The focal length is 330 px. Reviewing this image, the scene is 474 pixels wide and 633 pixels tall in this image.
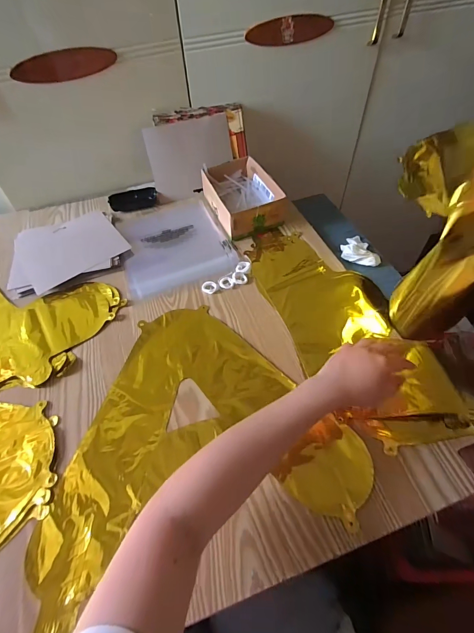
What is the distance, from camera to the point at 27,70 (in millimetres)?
571

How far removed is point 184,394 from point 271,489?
0.166m

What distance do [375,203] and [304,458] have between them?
2.853 ft

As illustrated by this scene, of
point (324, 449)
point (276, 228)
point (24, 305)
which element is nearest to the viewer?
point (324, 449)

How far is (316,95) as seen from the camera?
0.790 meters

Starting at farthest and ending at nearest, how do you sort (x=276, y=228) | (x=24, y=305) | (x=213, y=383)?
(x=276, y=228) → (x=24, y=305) → (x=213, y=383)

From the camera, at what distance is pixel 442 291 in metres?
0.312

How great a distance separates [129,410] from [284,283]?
0.331 meters

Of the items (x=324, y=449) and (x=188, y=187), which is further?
(x=188, y=187)

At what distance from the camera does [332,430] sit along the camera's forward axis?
458 millimetres

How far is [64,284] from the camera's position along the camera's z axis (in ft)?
2.047

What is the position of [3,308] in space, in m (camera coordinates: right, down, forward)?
(-0.430, -0.016, 0.589)

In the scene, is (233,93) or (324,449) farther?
(233,93)

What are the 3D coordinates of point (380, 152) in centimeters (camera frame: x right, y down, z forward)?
(43.0, -49.7, 95.4)

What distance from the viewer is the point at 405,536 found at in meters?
0.616

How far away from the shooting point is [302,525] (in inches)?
15.79

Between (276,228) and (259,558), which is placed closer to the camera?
(259,558)

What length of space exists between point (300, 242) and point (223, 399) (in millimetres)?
353

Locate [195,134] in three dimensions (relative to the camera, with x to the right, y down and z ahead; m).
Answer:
(-0.095, -0.422, 0.713)

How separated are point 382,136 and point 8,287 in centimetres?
103.2

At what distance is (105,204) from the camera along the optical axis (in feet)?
2.438

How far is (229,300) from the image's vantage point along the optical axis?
1.918 ft

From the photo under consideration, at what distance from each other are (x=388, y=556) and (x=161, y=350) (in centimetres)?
53.3
